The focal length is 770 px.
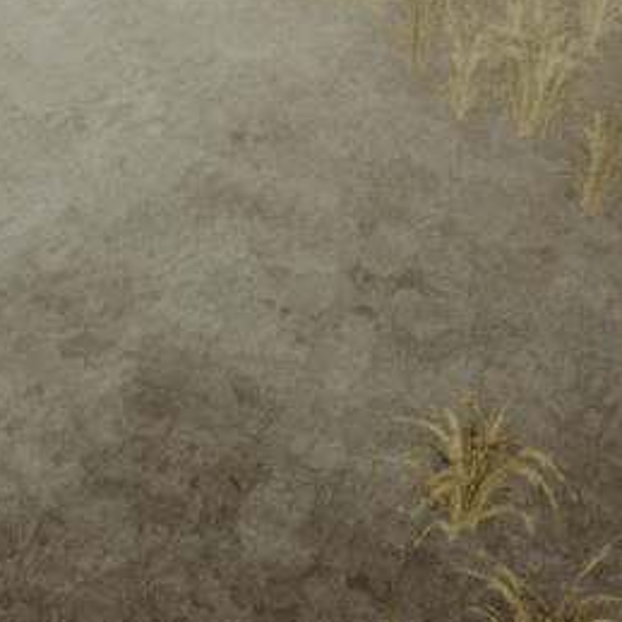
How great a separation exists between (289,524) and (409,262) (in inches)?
99.0

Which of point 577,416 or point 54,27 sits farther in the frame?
point 54,27

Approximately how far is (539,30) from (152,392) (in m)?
4.88

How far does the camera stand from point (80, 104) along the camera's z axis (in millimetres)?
8660

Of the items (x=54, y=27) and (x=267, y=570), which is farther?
(x=54, y=27)

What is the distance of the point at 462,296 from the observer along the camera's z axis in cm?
697

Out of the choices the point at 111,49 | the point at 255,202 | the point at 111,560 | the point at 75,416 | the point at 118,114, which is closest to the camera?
the point at 111,560

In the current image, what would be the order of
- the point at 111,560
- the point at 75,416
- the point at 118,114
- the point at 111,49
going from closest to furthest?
1. the point at 111,560
2. the point at 75,416
3. the point at 118,114
4. the point at 111,49

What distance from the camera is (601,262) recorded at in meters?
7.04

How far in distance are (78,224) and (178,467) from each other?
8.88 feet

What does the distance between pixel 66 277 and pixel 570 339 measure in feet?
14.8

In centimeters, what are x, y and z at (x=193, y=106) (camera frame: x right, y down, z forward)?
(-125, -228, 854)

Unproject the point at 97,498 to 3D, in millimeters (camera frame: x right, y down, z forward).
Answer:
(-1474, 1284, 6283)

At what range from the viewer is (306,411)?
21.3 ft

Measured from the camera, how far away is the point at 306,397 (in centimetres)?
657

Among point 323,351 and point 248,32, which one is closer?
point 323,351

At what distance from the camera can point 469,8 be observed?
832 cm

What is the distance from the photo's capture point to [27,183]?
8.07 metres

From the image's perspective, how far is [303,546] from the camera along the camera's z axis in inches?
234

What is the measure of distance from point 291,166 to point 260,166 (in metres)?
0.32

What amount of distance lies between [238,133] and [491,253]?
3.03m

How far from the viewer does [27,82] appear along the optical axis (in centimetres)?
890

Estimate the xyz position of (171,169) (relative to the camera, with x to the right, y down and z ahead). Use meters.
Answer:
(-1.37, -1.49, 8.05)
